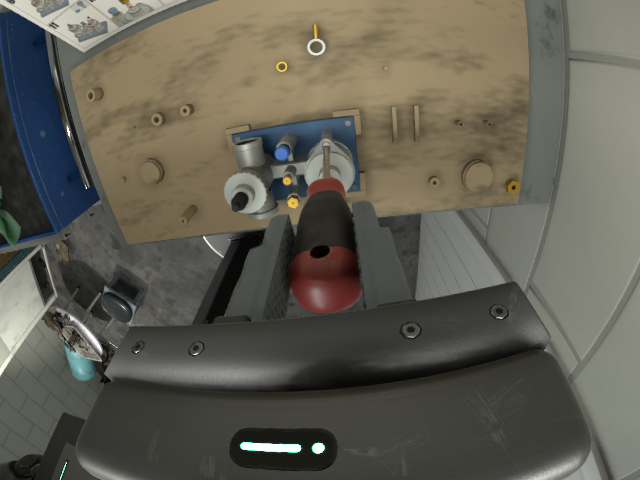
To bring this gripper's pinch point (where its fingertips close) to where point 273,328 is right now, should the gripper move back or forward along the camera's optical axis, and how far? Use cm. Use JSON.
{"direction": "back", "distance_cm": 8.7}

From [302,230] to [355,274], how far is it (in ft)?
0.13

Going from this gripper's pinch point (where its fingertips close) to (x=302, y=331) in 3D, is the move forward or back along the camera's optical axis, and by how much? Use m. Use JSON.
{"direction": "back", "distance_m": 0.089}

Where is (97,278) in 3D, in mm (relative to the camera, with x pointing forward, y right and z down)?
(1780, -1713, 296)

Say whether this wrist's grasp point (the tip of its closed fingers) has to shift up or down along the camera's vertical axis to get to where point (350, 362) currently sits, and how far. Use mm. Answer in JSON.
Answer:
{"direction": "down", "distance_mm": 32}

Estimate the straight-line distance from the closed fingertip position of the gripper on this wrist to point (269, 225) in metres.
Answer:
0.03

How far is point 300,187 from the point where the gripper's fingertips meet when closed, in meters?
0.23

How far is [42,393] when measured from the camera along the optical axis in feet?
5.79

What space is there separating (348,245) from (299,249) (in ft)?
0.07

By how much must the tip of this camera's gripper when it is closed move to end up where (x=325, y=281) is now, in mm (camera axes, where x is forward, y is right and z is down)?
(-36, 0, 25)

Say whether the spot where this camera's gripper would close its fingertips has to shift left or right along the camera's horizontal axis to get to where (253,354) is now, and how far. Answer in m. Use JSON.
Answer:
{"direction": "left", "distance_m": 0.017}

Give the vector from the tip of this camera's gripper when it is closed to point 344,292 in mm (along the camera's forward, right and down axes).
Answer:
(-32, 8, 30)

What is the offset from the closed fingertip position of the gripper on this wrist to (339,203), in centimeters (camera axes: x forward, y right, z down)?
(0.7, 0.9, -1.2)

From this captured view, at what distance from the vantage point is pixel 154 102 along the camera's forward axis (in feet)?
1.11

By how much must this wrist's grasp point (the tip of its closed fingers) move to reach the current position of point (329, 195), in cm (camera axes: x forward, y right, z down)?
(1.7, 0.4, -1.8)

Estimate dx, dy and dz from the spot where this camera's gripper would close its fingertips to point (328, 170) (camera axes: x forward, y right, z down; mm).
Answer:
(79, 5, -48)

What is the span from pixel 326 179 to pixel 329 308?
0.10 metres

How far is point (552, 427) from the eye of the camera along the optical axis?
0.098 feet

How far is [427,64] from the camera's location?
30.8cm

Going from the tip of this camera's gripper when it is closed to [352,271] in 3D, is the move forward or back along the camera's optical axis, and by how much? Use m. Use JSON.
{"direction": "back", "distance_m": 0.034}
